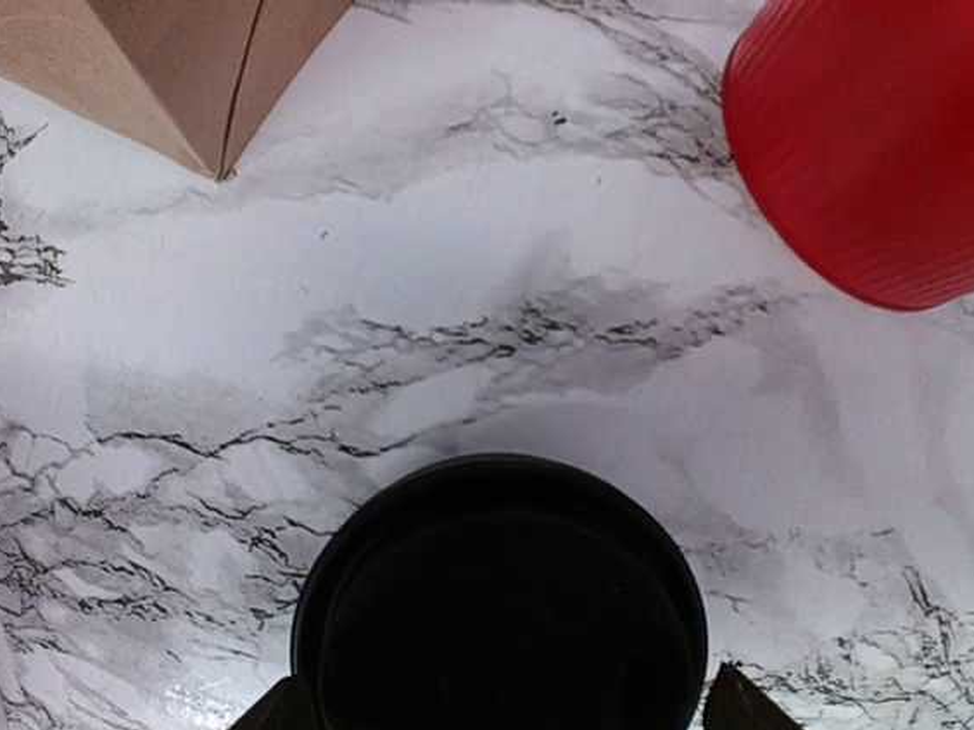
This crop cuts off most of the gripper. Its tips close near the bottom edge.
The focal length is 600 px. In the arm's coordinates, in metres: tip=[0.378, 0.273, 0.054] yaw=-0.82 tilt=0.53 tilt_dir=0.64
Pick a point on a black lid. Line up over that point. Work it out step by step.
Black lid: at (501, 634)
Where the gripper would land: (508, 705)
Error right in the picture ≈ -0.001 m
Error up in the picture ≈ 0.013 m
Picture right, in the arm's axes = (cos(yaw), sin(yaw)) = (cos(-0.82), sin(-0.82)) = (0.682, -0.731)
Picture up, in the arm's axes = (-sin(yaw), cos(yaw)) = (0.731, 0.682)
Move = error right * picture right + error up * picture up = -0.001 * (0.682, -0.731) + 0.013 * (0.731, 0.682) = (0.009, 0.010) m
Target = tip + move = (0.378, 0.273) + (0.009, 0.010) = (0.387, 0.283) m
Distance to move = sqrt(0.009^2 + 0.010^2) = 0.013 m
Lined up already (within 0.02 m)? 0.013 < 0.02, so yes
